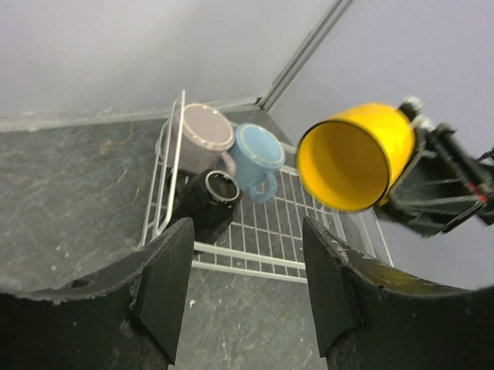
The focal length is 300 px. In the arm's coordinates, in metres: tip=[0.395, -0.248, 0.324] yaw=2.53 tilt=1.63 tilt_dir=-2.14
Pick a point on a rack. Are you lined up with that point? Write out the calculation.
Rack: at (259, 246)
Where the gripper would land, going straight down: (116, 362)
Offset right in the image: about 0.196 m
Offset up in the image: about 0.217 m
Image right, in the arm's axes = (cos(yaw), sin(yaw)) = (cos(2.53), sin(2.53)) = (-0.819, 0.574)
Image up, in the arm's axes = (-sin(yaw), cos(yaw)) = (-0.574, -0.819)
Move = offset right * image right + offset up * image up = 0.196 * (-0.819, 0.574) + 0.217 * (-0.574, -0.819) = (-0.285, -0.065) m
Goal = tip + move = (0.395, -0.248) + (-0.285, -0.065) = (0.110, -0.313) m
Length of the move = sqrt((-0.285)^2 + (-0.065)^2) = 0.292 m
Lined up (within 0.02 m)? 0.292 >= 0.02, so no
